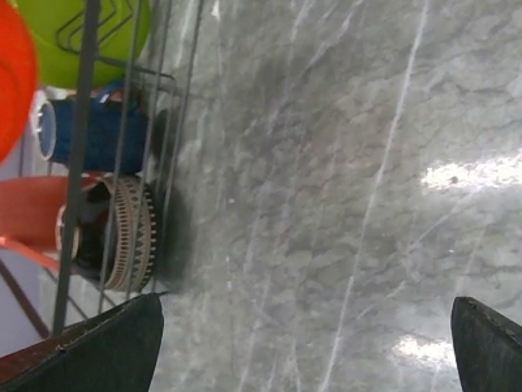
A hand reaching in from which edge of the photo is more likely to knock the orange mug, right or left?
left
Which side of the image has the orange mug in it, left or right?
left
